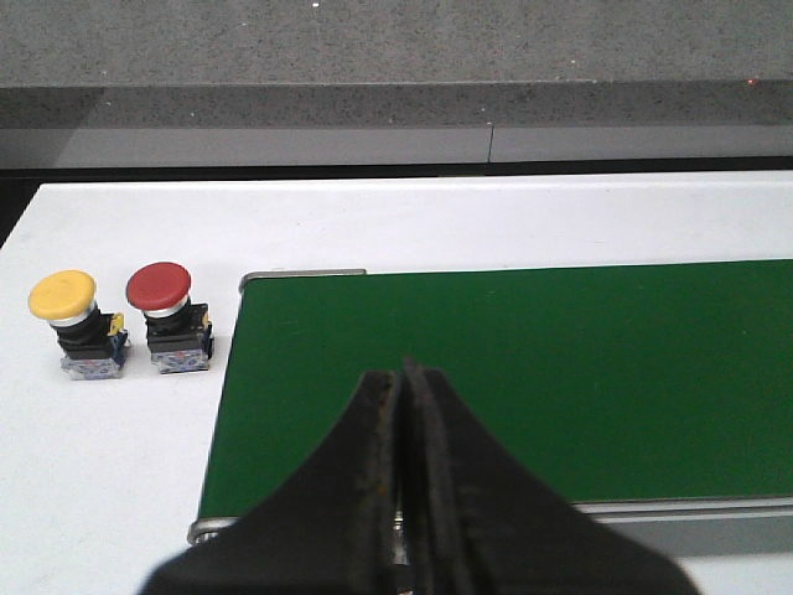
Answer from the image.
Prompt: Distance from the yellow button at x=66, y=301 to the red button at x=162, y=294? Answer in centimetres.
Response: Around 5.7 cm, point to point.

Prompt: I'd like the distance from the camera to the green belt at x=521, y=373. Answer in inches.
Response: Somewhere near 13.1 in.

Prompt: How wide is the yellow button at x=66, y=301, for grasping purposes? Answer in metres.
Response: Maybe 0.038 m.

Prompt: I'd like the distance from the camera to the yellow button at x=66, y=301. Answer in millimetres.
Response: The yellow button at x=66, y=301 sits about 367 mm away.

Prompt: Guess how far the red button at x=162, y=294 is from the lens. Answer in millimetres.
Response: About 370 mm from the camera.

